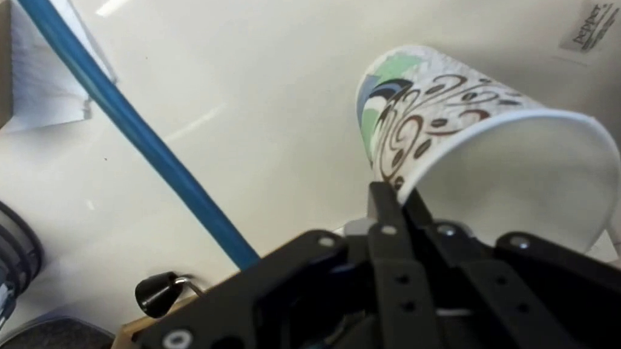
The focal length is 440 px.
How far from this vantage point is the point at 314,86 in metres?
0.278

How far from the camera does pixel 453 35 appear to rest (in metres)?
0.253

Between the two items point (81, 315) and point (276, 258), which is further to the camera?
point (81, 315)

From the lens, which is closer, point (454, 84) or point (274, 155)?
point (454, 84)

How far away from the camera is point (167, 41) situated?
0.261 metres

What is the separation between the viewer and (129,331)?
47.0 cm

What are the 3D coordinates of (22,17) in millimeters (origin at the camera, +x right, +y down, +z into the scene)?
(-166, -91, 254)

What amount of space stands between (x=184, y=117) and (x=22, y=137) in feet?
0.399

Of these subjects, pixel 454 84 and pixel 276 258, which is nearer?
pixel 276 258

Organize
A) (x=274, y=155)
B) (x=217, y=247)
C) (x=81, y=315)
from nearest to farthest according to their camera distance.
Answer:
1. (x=274, y=155)
2. (x=217, y=247)
3. (x=81, y=315)

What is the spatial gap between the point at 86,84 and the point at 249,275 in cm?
9.0

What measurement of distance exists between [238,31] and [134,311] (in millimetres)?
334

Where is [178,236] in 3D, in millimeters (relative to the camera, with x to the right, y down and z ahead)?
(-112, 52, 378)

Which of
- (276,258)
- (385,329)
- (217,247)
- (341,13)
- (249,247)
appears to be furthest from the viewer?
(217,247)

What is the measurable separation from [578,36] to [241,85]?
0.199 metres

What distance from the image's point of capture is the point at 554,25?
0.812 feet

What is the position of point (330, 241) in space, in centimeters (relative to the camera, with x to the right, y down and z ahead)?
(0.5, 1.8, 11.9)

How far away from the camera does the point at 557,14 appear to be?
0.243 meters

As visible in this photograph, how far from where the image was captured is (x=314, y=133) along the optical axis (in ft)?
0.990

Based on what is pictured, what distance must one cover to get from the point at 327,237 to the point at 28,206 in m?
0.335

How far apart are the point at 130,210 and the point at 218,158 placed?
3.83 inches

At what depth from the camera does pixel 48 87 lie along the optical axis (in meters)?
0.284

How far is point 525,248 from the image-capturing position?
117 millimetres
